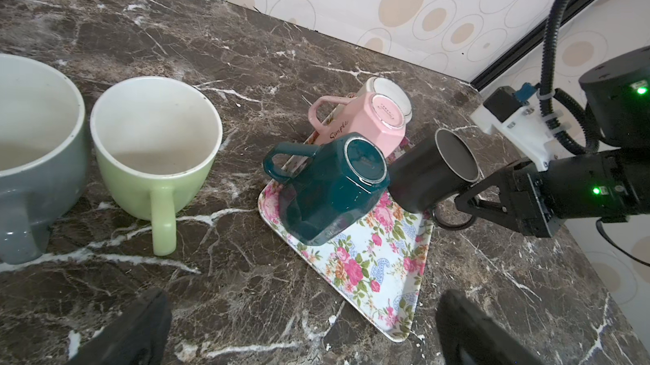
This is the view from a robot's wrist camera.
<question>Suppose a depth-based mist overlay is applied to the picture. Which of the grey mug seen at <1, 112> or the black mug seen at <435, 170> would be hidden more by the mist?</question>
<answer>The black mug</answer>
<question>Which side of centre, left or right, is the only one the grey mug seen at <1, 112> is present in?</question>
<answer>Left</answer>
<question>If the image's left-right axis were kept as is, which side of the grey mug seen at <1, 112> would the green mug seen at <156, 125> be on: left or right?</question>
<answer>Right</answer>
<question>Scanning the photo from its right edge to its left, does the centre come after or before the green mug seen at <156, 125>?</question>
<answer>Before</answer>
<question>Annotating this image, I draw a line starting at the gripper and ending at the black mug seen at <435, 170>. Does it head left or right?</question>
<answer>Right</answer>
